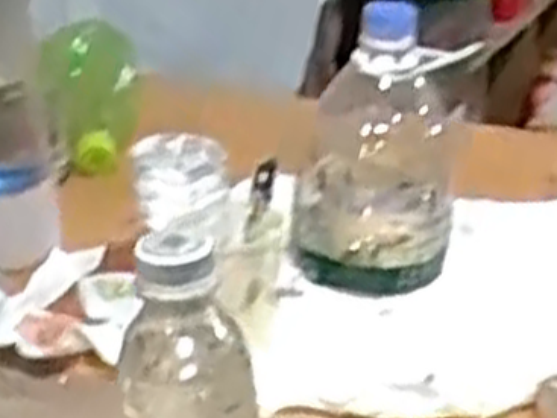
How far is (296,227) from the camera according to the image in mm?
780

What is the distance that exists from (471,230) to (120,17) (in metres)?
0.93

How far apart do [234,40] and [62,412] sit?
3.423 ft

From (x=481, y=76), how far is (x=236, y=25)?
4.172 feet

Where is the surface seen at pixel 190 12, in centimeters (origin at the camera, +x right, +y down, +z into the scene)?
(-11.8, -26.3, 162.4)

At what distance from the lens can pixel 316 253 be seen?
746 mm

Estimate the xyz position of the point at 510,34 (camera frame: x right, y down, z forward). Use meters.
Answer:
(0.557, -0.419, 2.902)

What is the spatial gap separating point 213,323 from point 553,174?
1.731ft

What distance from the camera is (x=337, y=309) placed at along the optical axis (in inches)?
29.24

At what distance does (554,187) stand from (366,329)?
0.883 feet

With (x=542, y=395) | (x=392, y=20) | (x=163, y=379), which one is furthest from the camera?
(x=392, y=20)

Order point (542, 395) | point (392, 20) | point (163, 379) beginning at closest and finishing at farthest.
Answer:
point (163, 379)
point (542, 395)
point (392, 20)

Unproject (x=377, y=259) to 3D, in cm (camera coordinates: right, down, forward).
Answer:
(5.9, 3.0, 72.6)

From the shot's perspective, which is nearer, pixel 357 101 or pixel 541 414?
pixel 541 414

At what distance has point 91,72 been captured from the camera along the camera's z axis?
3.319 feet

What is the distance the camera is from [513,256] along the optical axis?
0.85m

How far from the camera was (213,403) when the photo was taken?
18.12 inches

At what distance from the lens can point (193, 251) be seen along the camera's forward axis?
44.7 cm

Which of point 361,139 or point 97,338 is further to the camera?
point 361,139

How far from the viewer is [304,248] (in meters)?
0.76

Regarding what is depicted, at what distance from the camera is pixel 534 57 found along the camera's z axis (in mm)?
2912

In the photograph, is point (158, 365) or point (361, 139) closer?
point (158, 365)

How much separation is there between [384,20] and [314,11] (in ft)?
2.80
